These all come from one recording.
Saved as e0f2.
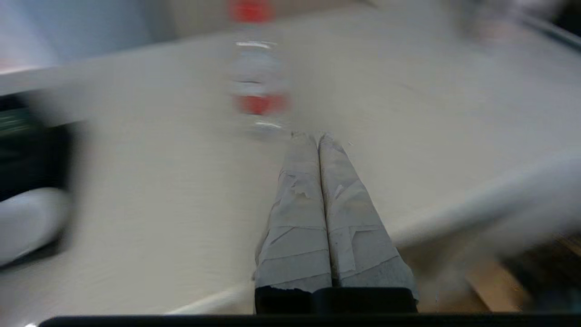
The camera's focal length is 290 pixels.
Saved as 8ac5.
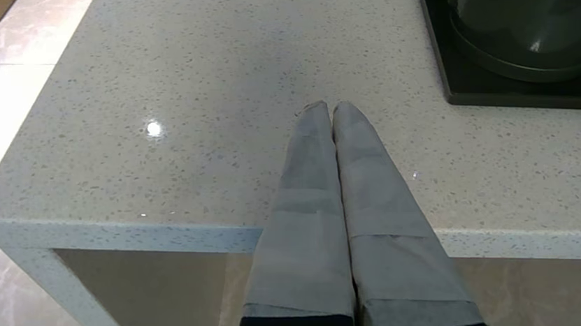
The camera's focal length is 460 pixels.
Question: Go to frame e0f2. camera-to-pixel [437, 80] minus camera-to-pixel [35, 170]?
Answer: Around 16 cm

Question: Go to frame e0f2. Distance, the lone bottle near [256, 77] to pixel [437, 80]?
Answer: Around 38 cm

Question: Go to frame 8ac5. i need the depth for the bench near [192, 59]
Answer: Around 43 cm

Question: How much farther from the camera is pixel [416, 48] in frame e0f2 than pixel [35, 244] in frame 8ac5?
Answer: 30 cm

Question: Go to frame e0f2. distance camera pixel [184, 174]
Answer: Around 44 cm

